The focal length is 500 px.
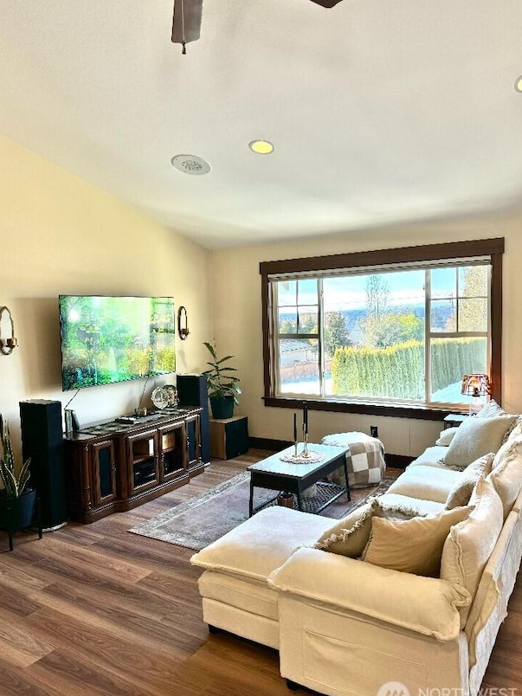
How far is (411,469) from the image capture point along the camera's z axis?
3.60 meters

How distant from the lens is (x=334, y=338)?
18.4 feet

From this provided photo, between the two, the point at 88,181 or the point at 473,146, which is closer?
the point at 473,146

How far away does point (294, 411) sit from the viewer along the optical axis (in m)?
5.69

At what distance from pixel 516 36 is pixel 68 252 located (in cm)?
358

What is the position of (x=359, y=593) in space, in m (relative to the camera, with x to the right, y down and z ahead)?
(0.35, 0.87, 1.76)

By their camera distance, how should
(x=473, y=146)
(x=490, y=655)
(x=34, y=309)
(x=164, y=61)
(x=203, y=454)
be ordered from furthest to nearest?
(x=203, y=454) > (x=34, y=309) > (x=473, y=146) > (x=164, y=61) > (x=490, y=655)

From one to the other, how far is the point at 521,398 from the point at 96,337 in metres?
3.83

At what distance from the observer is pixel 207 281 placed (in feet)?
20.4

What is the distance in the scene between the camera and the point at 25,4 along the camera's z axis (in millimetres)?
2544

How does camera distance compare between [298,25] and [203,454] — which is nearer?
[298,25]

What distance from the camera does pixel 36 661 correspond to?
2.26 meters

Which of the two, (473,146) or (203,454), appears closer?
(473,146)

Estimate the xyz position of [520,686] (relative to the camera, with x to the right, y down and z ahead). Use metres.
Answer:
(1.06, 1.39, 2.02)

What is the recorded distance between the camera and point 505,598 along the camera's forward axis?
2316 millimetres

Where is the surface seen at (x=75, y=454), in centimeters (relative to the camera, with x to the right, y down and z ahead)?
(-145, 84, 388)

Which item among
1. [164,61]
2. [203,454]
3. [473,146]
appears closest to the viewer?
[164,61]

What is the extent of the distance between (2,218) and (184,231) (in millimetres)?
2137

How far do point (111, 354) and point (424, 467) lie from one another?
9.13 feet

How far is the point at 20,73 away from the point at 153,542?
3164 millimetres

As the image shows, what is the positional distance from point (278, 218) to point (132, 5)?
267 cm

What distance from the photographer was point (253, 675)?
2.13 m

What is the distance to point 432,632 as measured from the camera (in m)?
1.59
